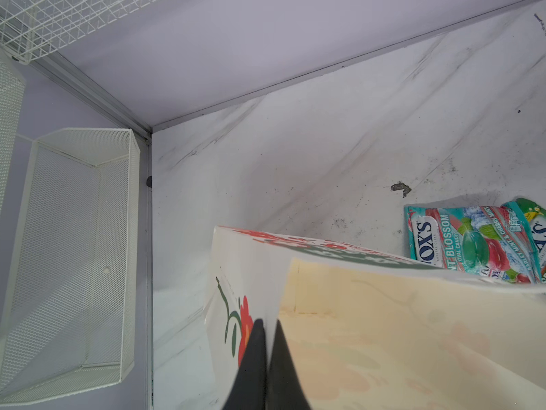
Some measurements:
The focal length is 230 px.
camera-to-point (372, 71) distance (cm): 48.3
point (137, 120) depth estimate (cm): 58.4
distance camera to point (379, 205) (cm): 42.2
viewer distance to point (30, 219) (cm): 31.9
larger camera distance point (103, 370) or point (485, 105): point (485, 105)
